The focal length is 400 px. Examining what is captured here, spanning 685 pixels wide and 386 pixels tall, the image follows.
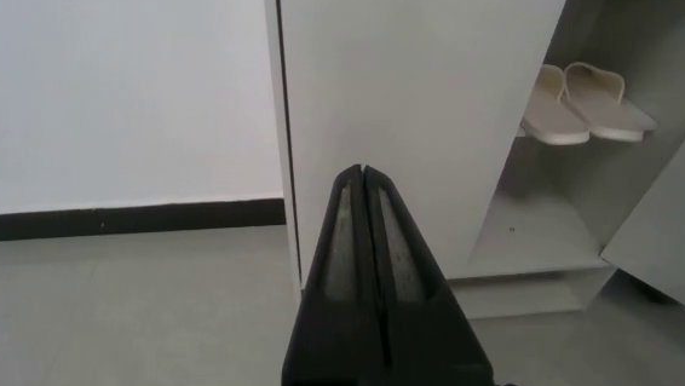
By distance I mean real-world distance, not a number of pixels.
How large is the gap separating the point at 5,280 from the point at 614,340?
123.3 cm

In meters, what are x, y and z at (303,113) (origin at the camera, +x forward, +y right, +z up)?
(0.404, -0.040, 0.081)

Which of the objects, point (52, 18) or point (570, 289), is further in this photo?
point (570, 289)

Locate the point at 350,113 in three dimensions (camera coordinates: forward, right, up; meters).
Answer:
(0.413, 0.008, 0.083)

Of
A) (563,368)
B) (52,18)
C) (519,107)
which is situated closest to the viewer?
(519,107)

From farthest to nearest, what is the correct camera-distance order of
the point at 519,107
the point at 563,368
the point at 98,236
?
the point at 98,236
the point at 563,368
the point at 519,107

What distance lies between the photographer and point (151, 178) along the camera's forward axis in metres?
0.81

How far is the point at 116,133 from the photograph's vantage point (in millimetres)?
740

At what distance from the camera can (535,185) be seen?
823 mm

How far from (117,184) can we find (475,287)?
767mm

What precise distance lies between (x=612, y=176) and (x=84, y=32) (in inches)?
35.28

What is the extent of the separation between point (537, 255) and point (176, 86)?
70.3 centimetres

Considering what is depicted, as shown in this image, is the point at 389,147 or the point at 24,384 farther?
the point at 24,384

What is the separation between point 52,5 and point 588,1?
0.87 m

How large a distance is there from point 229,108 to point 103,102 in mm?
222

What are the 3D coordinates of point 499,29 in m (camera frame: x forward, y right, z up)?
(0.378, 0.148, 0.154)

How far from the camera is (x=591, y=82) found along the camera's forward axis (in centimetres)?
61.1

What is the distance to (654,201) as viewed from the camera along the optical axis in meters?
0.58

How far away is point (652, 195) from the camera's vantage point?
0.57 metres

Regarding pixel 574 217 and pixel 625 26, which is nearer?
pixel 625 26

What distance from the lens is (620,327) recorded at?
2.567 ft

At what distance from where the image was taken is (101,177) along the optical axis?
0.80 meters

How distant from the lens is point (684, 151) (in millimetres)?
524
